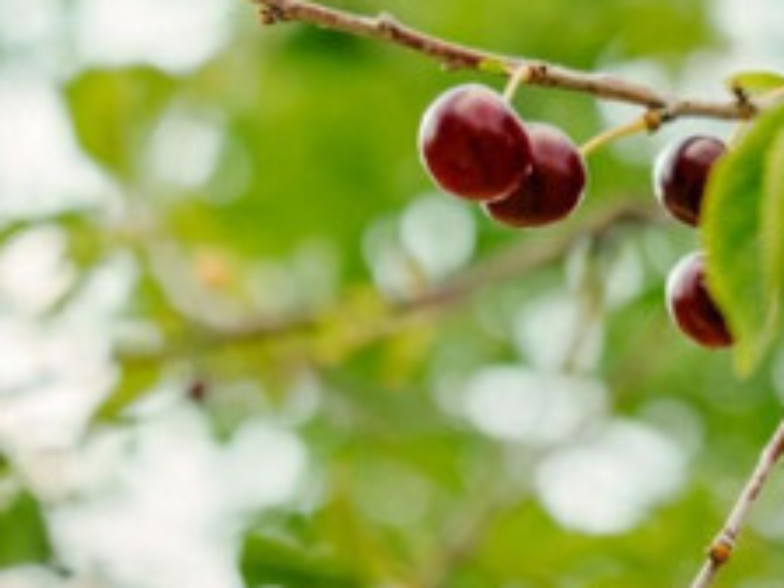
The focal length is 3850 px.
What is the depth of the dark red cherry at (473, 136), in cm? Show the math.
Opposite edges: (473, 82), (473, 202)
Physical size ~ 2.2 cm
Size in the image = 202 - 82 = 120 px
Distance from the camera = focal length * physical size / size in the image = 3850 * 2.2 / 120 = 70.6 cm
